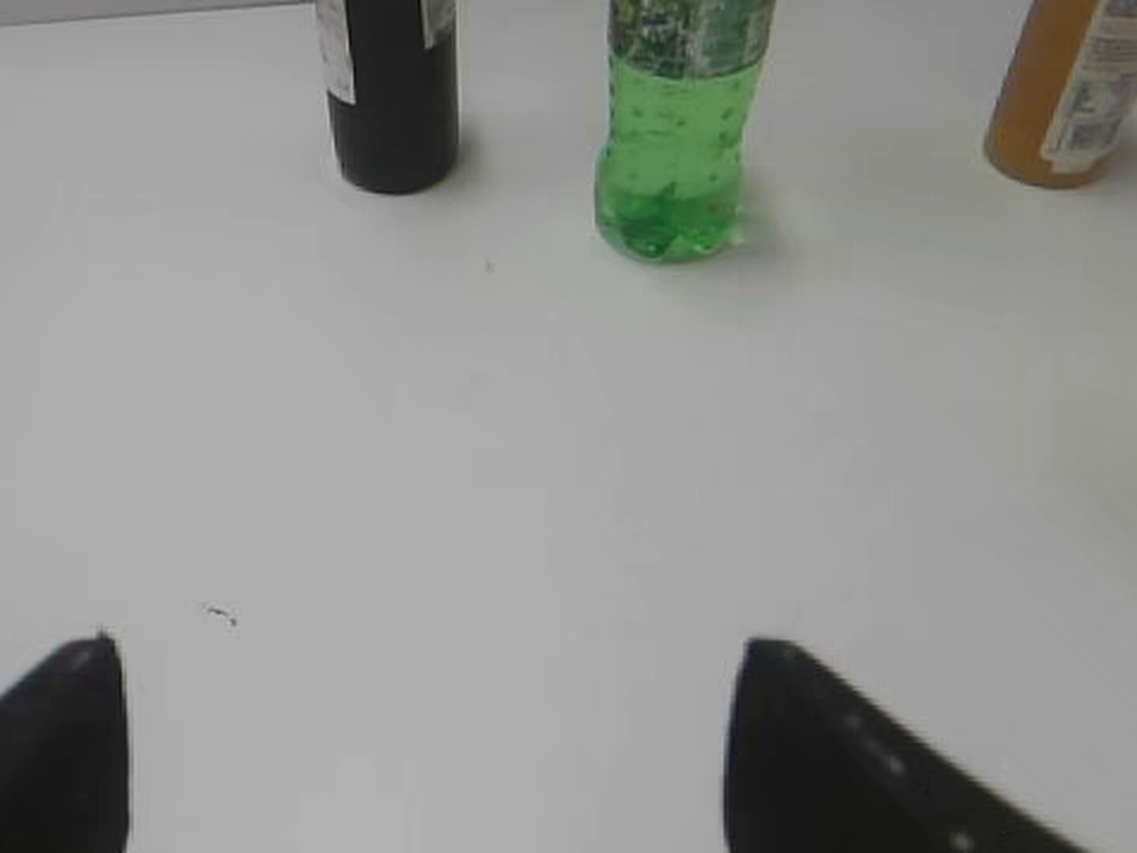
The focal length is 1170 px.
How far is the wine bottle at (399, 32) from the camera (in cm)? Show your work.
Real span ≈ 5.4 cm
Edge pixels: (320, 35), (454, 31)
Apparent span = √((454 − 320)² + (35 − 31)²) = 134 px
Depth = focal length × real span ÷ apparent span = 1170 × 5.4 ÷ 134 = 47.1 cm
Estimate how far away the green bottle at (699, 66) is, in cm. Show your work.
Real span ≈ 5.1 cm
Edge pixels: (613, 60), (758, 71)
Apparent span = √((758 − 613)² + (71 − 60)²) = 145 px
Depth = focal length × real span ÷ apparent span = 1170 × 5.1 ÷ 145 = 41.2 cm
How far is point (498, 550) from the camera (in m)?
0.39
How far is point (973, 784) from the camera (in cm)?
8.9
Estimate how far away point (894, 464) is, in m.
0.41
